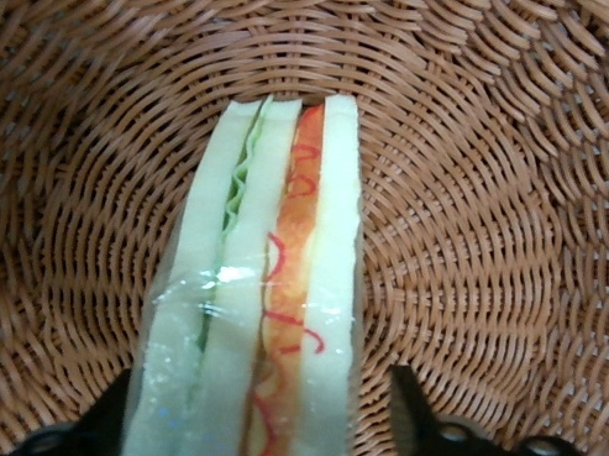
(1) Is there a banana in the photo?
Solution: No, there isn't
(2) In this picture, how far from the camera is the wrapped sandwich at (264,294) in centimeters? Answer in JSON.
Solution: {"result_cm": 12.2}
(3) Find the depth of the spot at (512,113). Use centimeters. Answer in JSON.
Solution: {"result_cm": 17.8}
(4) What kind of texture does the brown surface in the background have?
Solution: A woven, wicker-like texture
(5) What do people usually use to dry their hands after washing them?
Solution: A towel
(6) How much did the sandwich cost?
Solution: Can't tell from the photo
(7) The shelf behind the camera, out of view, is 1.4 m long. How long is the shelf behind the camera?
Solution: 1.4 m
